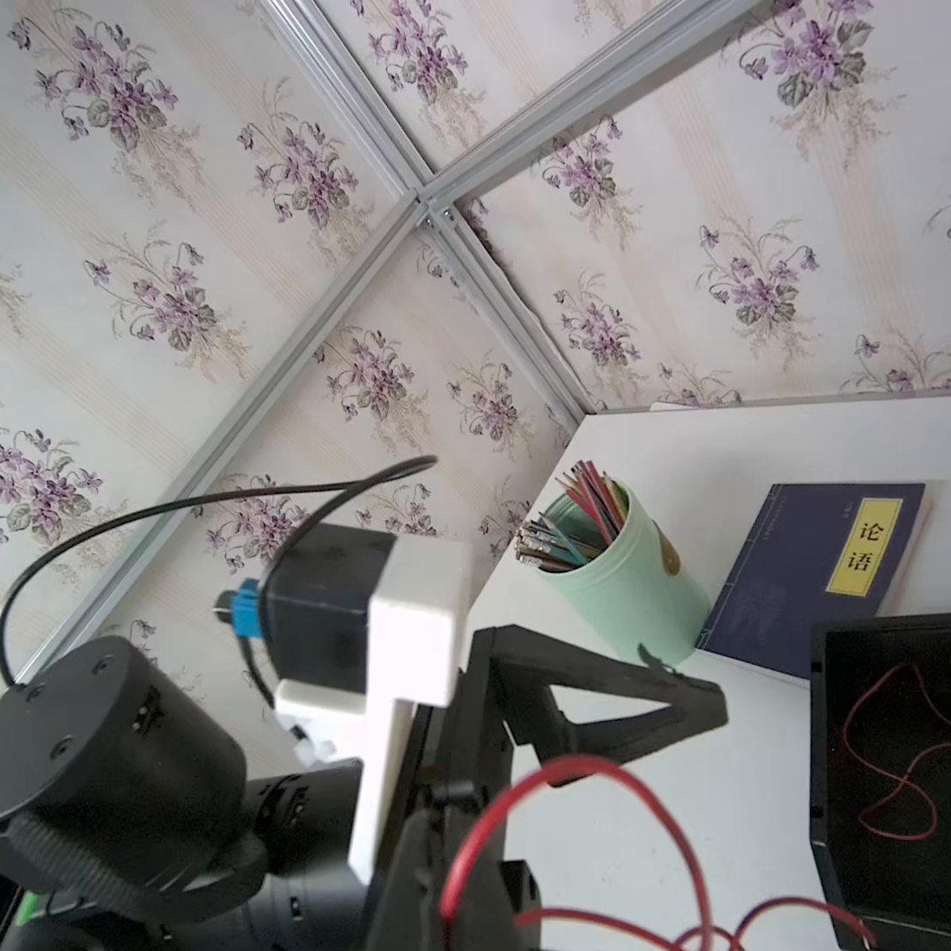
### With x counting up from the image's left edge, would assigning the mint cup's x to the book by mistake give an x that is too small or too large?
Too small.

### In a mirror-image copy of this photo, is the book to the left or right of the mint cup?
Left.

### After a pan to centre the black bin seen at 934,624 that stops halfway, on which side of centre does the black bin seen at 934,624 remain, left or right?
Right.

